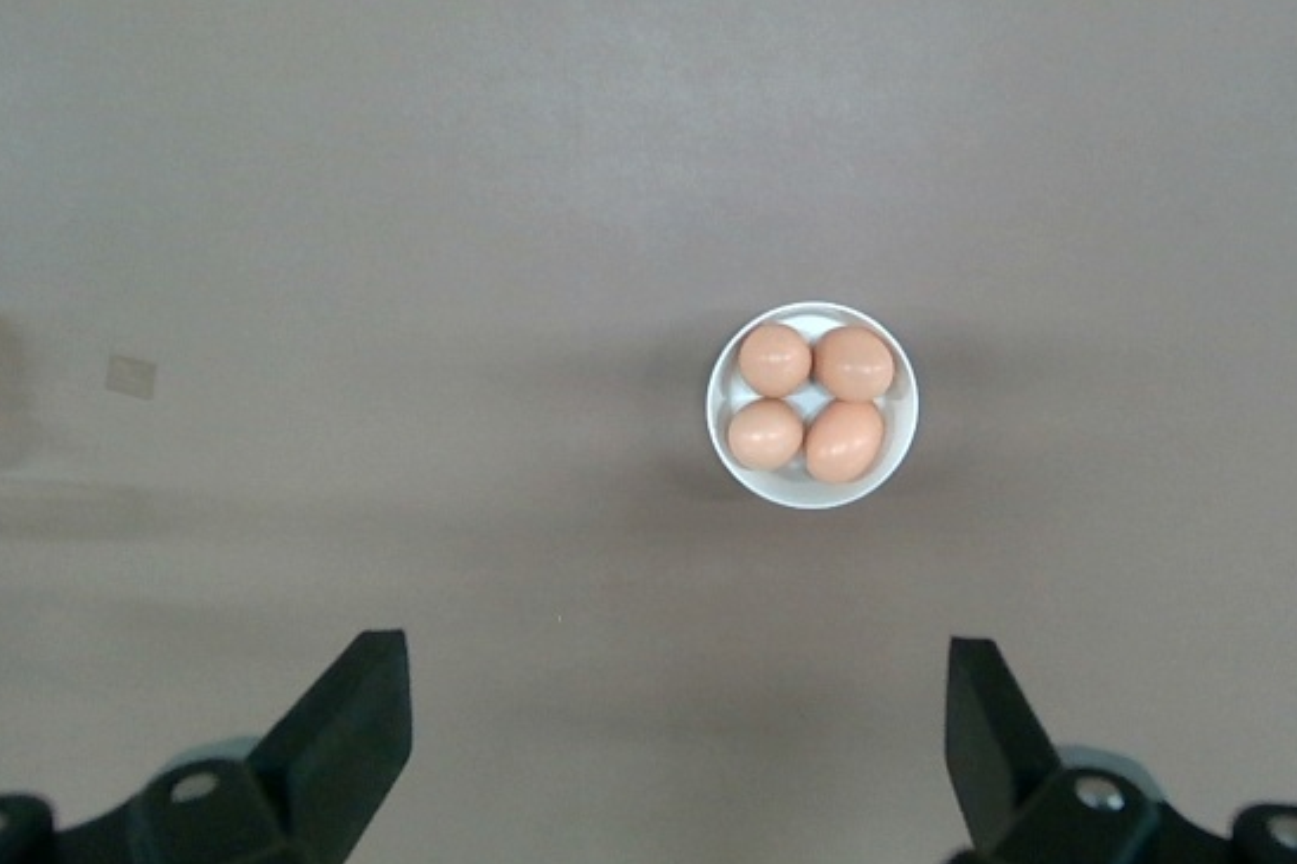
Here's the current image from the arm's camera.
Real size question: the white bowl at 791,486 or the topmost egg at 775,360, which is bigger?
The white bowl.
Is the brown egg at 843,443 less than 7.8 cm wide?
Yes.
As the camera sees it, how much left or right, up or down, and forward or back does the topmost egg at 775,360 need to travel to get to the white bowl at 791,486?
Right: 1.0 cm; down: 7.4 cm; forward: 2.6 cm.
The location of the brown egg at 843,443: how do I move the white bowl at 791,486 there, using the camera's left/right, up/down and forward/back?
Right: 2.9 cm; up: 2.7 cm; back: 1.7 cm.
